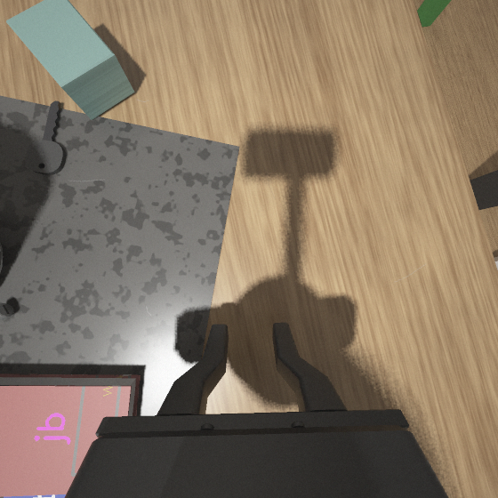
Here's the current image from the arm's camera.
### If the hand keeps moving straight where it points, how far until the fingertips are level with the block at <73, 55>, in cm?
~7.5 cm

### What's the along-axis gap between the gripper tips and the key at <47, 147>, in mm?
~70 mm

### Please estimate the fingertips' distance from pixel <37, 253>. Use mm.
~148 mm

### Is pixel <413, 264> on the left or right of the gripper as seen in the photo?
Right

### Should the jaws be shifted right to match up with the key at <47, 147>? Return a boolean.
False

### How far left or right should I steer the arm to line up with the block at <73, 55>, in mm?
Left by 103 mm

